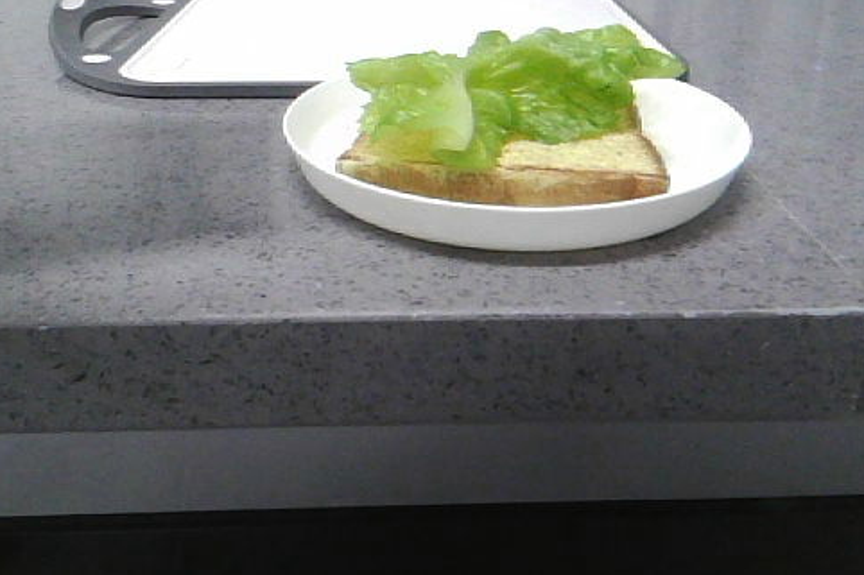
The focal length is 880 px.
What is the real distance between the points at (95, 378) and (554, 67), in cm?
19.7
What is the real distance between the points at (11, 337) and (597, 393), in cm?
17.7
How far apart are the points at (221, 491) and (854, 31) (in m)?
0.807
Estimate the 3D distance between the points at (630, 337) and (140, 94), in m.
0.290
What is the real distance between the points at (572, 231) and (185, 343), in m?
0.124
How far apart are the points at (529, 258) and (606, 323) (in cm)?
3.6
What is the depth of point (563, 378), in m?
0.270
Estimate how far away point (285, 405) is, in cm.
27.1
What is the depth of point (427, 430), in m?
0.302
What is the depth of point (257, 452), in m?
0.302
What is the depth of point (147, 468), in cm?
30.4
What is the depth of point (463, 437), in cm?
30.3
